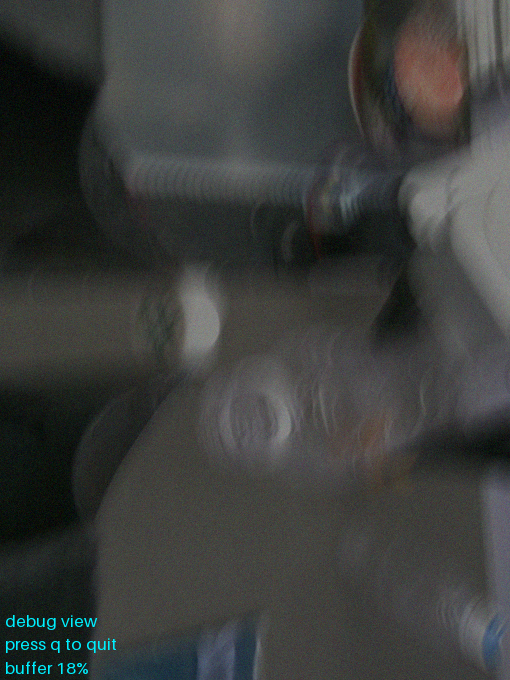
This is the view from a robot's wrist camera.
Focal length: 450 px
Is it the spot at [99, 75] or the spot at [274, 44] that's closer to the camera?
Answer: the spot at [99, 75]
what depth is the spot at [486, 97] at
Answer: approximately 705 millimeters
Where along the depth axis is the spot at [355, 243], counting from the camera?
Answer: approximately 517 millimeters
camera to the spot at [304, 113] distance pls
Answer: approximately 581 millimeters
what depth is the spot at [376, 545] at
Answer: approximately 547 millimeters
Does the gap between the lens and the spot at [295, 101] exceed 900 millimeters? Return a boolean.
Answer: false
